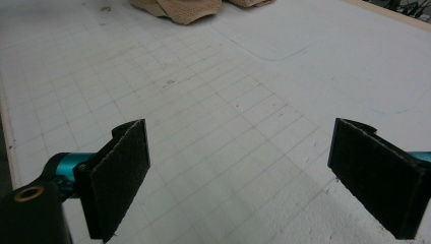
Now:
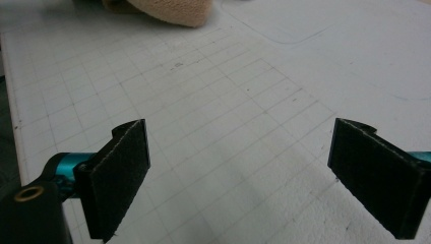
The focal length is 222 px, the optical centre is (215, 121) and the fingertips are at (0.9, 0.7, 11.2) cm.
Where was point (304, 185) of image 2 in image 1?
[290, 197]
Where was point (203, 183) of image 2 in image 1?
[196, 198]
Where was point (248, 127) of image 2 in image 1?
[237, 142]
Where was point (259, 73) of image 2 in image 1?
[248, 90]
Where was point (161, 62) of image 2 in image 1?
[153, 79]
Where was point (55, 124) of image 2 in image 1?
[50, 143]
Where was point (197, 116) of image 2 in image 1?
[189, 132]
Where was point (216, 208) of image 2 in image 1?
[208, 222]
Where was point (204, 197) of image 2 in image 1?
[197, 211]
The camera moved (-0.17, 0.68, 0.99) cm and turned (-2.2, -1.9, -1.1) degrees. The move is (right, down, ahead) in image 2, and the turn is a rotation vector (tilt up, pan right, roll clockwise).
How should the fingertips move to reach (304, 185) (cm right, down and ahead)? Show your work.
In image 1: (290, 197)
Lens distortion: small
With the camera's turn undone = (290, 197) rotated by (2.2, 1.9, 1.1) degrees = (296, 190)
Disparity in x = 296 − 304 = -8 px, too small to triangulate
Depth by eye ≈ 15.4 cm
Right of the camera = (x − centre x) × depth ÷ focal length = (304 − 215) × 15.4 ÷ 222 = 6.2 cm
Down from the camera = (y − centre y) × depth ÷ focal length = (185 − 121) × 15.4 ÷ 222 = 4.4 cm
Offset = (right, down, depth) − fingertips = (6.2, 4.4, 15.4) − (0.9, 0.7, 11.2) = (5.3, 3.7, 4.2) cm
Between the fingers? no
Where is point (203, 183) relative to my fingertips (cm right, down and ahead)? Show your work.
In image 1: (196, 198)
Lens distortion: small
With the camera's turn undone = (196, 198) rotated by (2.2, 1.9, 1.1) degrees = (202, 188)
Disparity in y = 188 − 183 = 5 px, too small to triangulate
Depth by eye ≈ 15.8 cm
Right of the camera = (x − centre x) × depth ÷ focal length = (203 − 215) × 15.8 ÷ 222 = -0.9 cm
Down from the camera = (y − centre y) × depth ÷ focal length = (183 − 121) × 15.8 ÷ 222 = 4.4 cm
Offset = (right, down, depth) − fingertips = (-0.9, 4.4, 15.8) − (0.9, 0.7, 11.2) = (-1.8, 3.7, 4.6) cm
Between the fingers? no
